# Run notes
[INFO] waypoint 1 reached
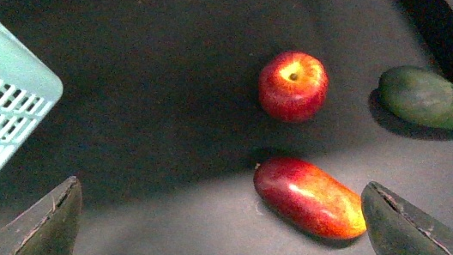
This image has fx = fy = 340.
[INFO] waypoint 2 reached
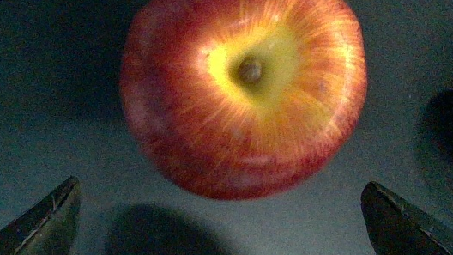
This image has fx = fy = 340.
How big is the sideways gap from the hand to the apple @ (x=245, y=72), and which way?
Roughly 0.6 cm right for the apple @ (x=245, y=72).
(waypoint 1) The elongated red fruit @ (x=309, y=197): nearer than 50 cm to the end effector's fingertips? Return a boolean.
true
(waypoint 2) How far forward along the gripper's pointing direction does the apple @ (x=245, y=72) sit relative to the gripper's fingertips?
Around 1.1 cm forward.
